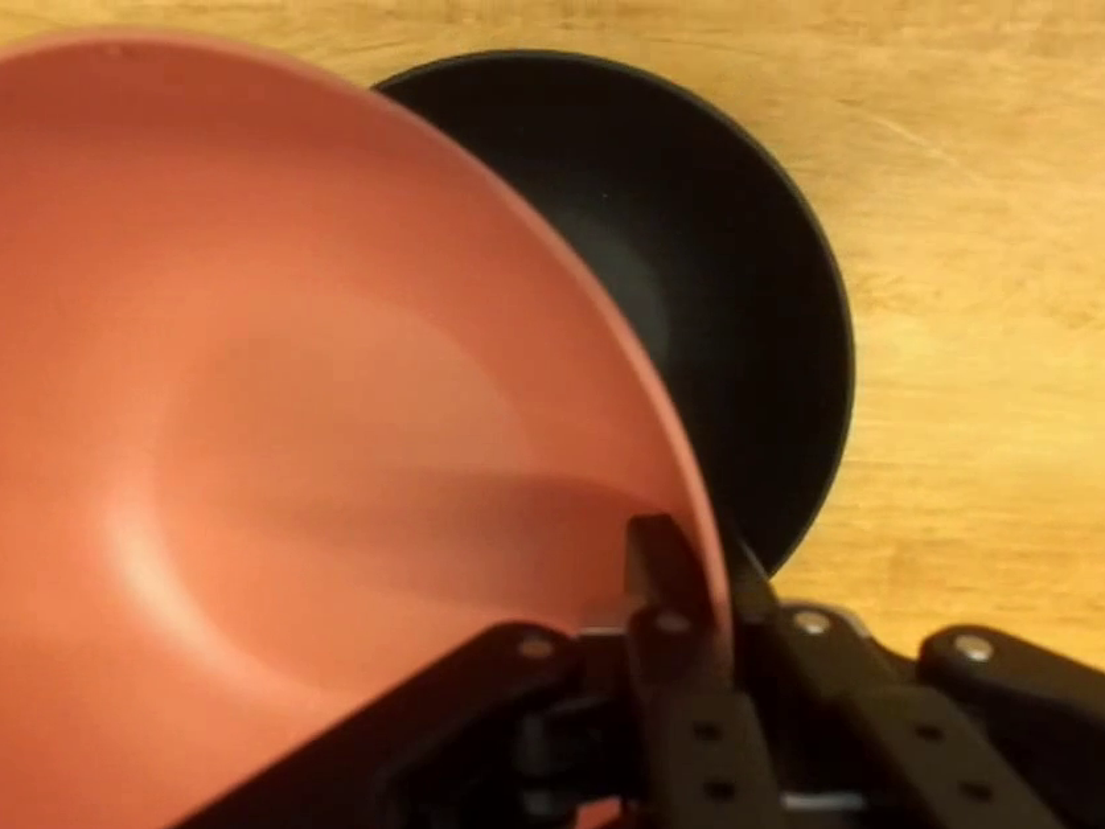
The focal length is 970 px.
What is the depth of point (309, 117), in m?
0.14
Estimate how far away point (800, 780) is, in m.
0.11
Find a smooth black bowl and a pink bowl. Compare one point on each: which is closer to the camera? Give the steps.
Smooth black bowl: at (664, 193), depth: about 27.2 cm
Pink bowl: at (205, 414), depth: about 21.0 cm
Compare the depths: 21.0 < 27.2
Closer to the camera: pink bowl
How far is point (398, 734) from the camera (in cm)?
10.3
